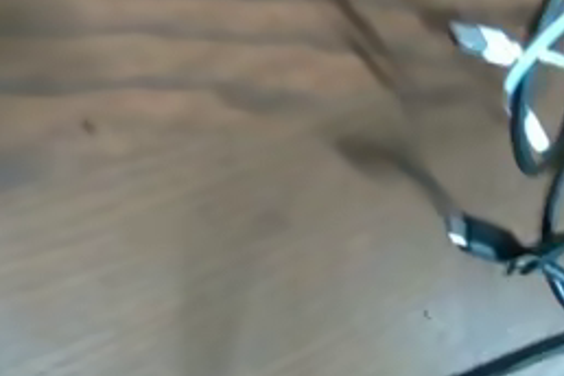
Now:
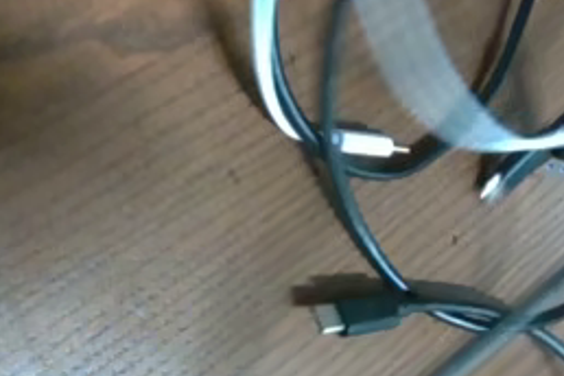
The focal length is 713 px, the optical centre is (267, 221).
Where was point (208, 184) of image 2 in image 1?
[267, 225]
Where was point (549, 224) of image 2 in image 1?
[492, 319]
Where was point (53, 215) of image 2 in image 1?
[157, 221]
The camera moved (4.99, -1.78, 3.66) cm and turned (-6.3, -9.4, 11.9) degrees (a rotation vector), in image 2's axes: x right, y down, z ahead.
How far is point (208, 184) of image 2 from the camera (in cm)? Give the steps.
In image 1: (267, 225)
Lens distortion: small
Corrected for the turn = (267, 225) rotated by (6.3, 9.4, -11.9) degrees = (377, 134)
Disparity in x = 377 - 208 = 169 px
Pixels from centre = 377 - 267 = 110 px
Depth = (focal length · move right - pixels from centre · move ahead) / disparity = (713 · 4.99 - 110 · 3.66) / 169 = (3557.87 - 402.6) / 169 = 3155.27 / 169 = 18.7 cm
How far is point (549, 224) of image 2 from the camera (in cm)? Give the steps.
In image 1: (492, 319)
Lens distortion: small
Corrected for the turn = (492, 319) rotated by (6.3, 9.4, -11.9) degrees = (635, 180)
Disparity in x = 635 - 549 = 86 px
Pixels from centre = 635 - 267 = 368 px
Depth = (focal length · move right - pixels from centre · move ahead) / disparity = (713 · 4.99 - 368 · 3.66) / 86 = (3557.87 - 1346.88) / 86 = 2210.99 / 86 = 25.7 cm
